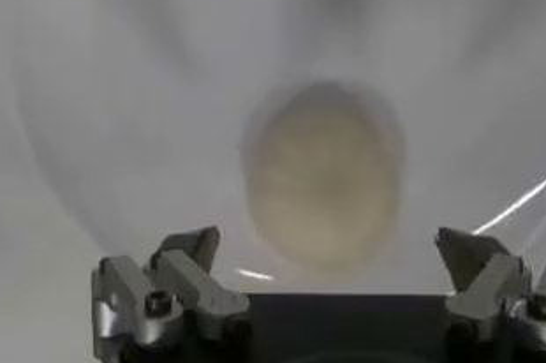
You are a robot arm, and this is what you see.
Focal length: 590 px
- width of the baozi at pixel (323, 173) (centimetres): 9.3
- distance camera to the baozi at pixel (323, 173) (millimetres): 325
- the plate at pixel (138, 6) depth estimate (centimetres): 30.7
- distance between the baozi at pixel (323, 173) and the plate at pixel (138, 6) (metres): 0.134
